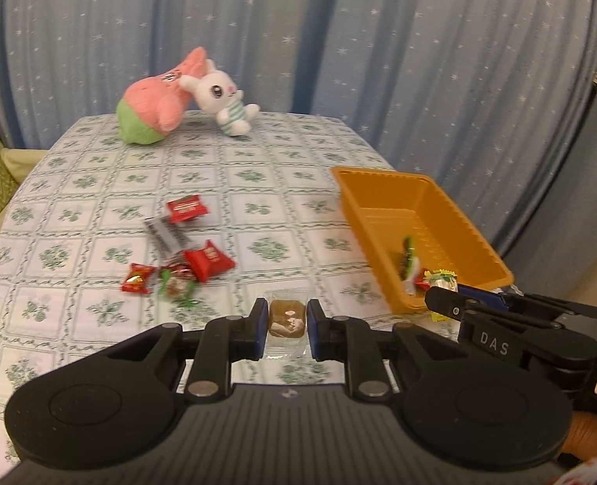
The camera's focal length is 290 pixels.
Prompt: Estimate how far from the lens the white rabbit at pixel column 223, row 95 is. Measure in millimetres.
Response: 541mm

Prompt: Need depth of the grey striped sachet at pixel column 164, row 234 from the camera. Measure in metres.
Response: 0.339m

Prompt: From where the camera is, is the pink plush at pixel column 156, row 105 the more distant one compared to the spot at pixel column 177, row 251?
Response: yep

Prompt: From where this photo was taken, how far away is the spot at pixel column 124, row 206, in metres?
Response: 0.389m

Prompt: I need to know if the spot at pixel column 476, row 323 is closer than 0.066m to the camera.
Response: nope

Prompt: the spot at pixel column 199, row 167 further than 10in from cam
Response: yep

